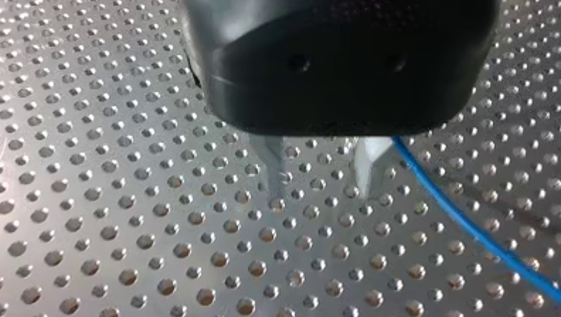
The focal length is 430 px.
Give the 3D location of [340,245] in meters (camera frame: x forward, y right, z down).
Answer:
(0.231, 0.033, 0.047)

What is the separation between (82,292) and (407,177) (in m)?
0.188

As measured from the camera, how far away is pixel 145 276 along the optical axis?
8.54 inches

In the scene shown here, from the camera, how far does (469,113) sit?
29.3cm

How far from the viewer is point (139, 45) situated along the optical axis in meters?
0.323

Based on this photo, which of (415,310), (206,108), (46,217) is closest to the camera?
(415,310)

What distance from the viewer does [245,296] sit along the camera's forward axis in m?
0.212

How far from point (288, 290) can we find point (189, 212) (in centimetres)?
7.0

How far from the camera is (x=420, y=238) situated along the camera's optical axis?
23.6cm

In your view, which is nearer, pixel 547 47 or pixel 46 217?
pixel 46 217

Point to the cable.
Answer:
(482, 232)

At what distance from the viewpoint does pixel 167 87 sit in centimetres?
29.8

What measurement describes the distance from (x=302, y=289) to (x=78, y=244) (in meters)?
0.119

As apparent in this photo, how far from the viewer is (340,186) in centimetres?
25.4

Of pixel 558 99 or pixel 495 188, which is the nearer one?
pixel 495 188

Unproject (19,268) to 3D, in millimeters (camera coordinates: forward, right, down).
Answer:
(218, -131, 55)

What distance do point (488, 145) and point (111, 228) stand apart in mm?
234

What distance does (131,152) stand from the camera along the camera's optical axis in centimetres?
26.4
